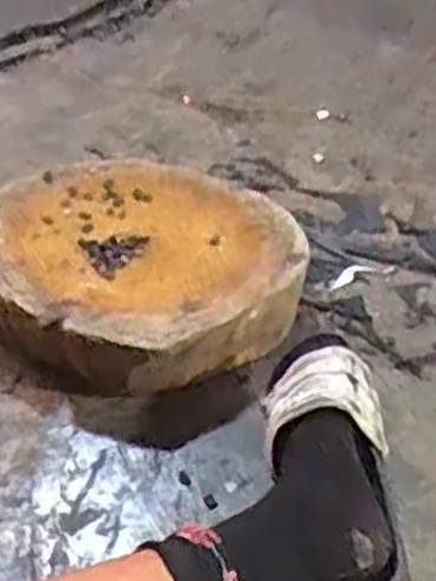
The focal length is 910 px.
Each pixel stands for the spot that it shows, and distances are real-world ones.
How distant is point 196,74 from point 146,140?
0.140 m

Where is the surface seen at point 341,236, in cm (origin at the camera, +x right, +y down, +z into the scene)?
(15.4, -6.5, 116.2)

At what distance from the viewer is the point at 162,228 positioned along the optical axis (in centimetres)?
101.8

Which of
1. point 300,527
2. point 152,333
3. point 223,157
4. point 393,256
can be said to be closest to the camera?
point 300,527

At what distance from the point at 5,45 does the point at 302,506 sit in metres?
1.034

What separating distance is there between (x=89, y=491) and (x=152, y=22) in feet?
3.252

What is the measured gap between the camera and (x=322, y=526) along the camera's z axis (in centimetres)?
70.4

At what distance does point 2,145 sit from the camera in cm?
131.8

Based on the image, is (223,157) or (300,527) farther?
(223,157)

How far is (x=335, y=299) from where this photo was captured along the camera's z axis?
41.41 inches

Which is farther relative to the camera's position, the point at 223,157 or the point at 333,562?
the point at 223,157

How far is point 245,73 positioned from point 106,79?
8.78 inches

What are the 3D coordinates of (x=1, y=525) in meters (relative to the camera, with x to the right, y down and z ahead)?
(-0.187, 0.202, 0.759)

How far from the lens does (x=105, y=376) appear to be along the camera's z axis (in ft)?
2.851

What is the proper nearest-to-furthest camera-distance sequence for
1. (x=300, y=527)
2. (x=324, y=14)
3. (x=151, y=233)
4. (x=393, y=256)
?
(x=300, y=527), (x=151, y=233), (x=393, y=256), (x=324, y=14)

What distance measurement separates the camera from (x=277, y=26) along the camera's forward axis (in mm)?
1631

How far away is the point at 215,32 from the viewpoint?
158.6cm

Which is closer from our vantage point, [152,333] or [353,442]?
[353,442]

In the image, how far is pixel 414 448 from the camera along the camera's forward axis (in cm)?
84.9

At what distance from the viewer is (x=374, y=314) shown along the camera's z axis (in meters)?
1.027

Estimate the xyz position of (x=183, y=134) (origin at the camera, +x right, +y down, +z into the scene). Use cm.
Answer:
(-5.2, -23.0, 138.1)

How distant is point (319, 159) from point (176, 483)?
646 mm

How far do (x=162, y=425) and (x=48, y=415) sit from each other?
4.51 inches
